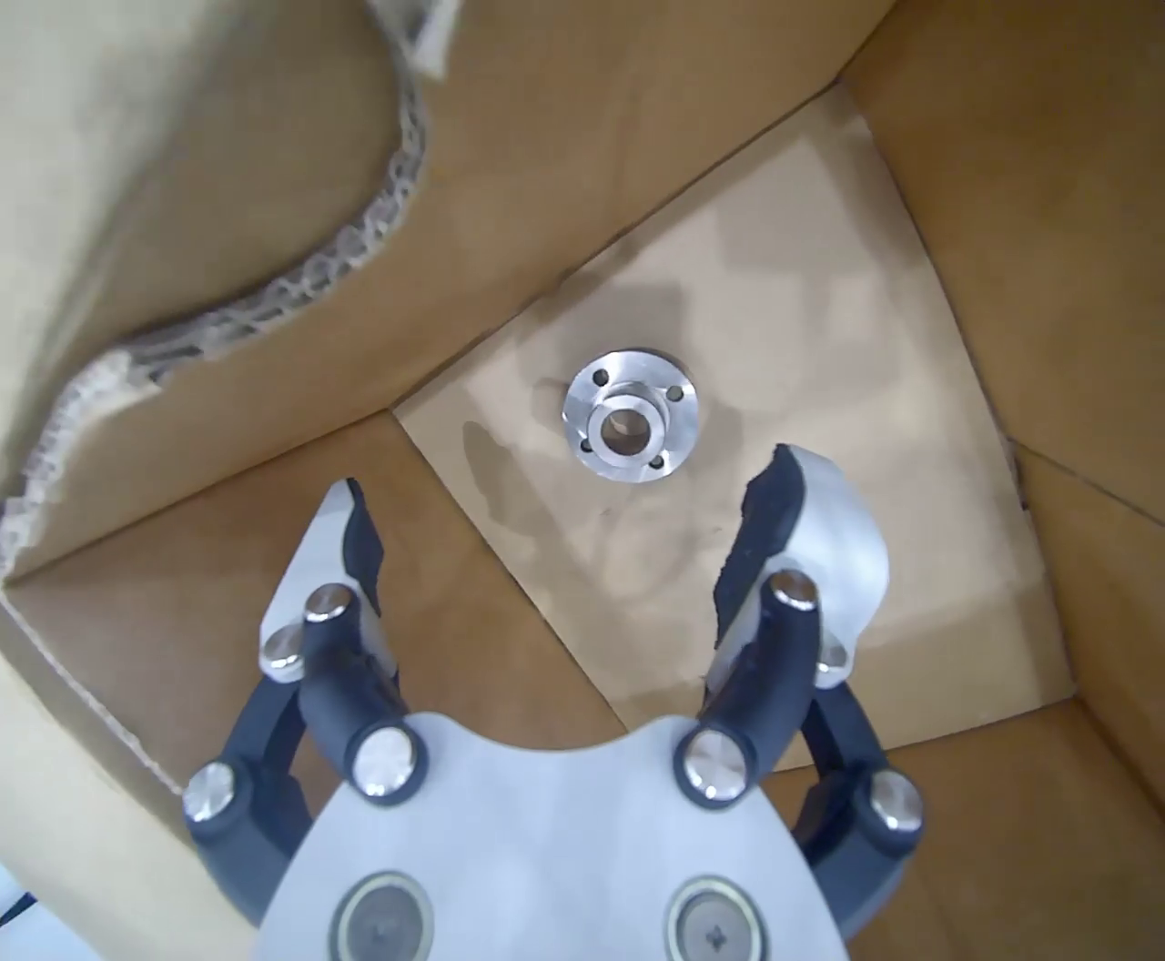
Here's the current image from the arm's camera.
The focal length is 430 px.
I need the width of the flange seen at column 633, row 409. In centimetres, please. Digits only. Answer: 5.5
Tell me how far into the scene the flange seen at column 633, row 409 sits, measured from the camera. In centimetres, please. Digits only. Answer: 16.8
